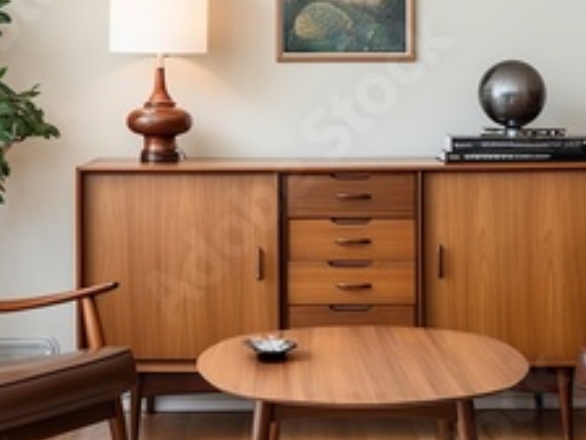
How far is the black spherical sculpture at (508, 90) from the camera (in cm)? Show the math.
Endpoints: (511, 59), (512, 130)
Real size ≈ 25.9 cm
Size in pixels = sqrt((512 - 511)^2 + (130 - 59)^2) = 71 px
Focal length ≈ 1010 px
Distance from the camera = focal length * real size / size in pixels = 1010 * 25.9 / 71 = 368.4 cm
